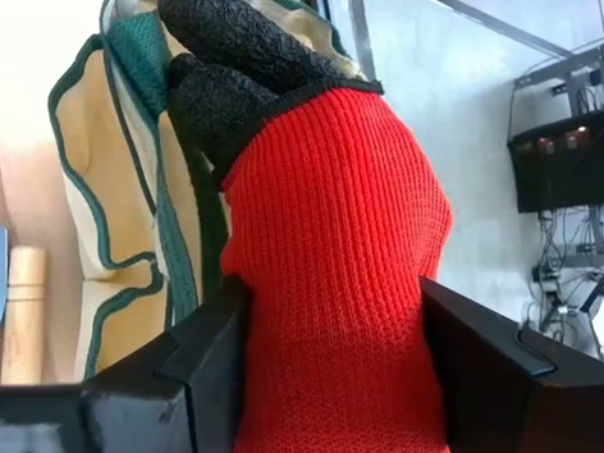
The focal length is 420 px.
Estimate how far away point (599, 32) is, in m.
3.949
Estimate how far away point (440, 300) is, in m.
0.089
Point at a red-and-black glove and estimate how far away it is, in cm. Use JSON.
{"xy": [326, 243], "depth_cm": 8.9}
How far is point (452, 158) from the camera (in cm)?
222.8
